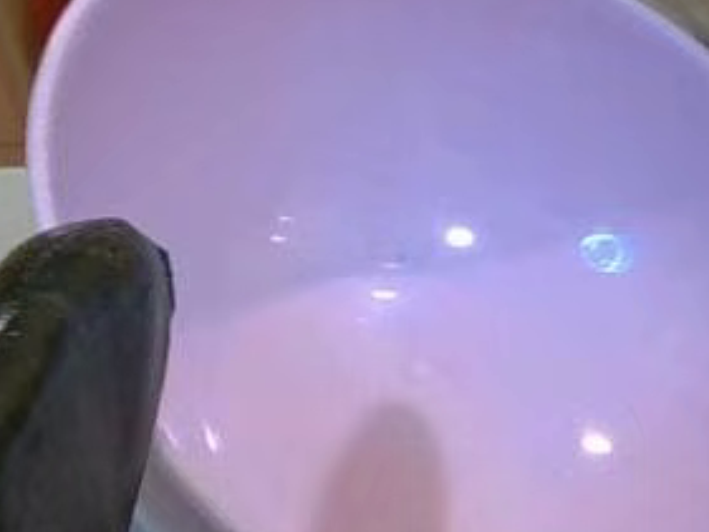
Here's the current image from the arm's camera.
For the spot at 664,323 versus the spot at 129,432, the deeper object is the spot at 664,323.
For the spot at 261,192 versus the spot at 64,422, the deeper object is the spot at 261,192.
For the spot at 417,223 versus the spot at 74,404, the deeper object is the spot at 417,223.
The estimated depth of the spot at 614,379 from the camera is 0.20 meters.
The spot at 261,192 and the spot at 417,223 sit about 0.03 meters from each other.
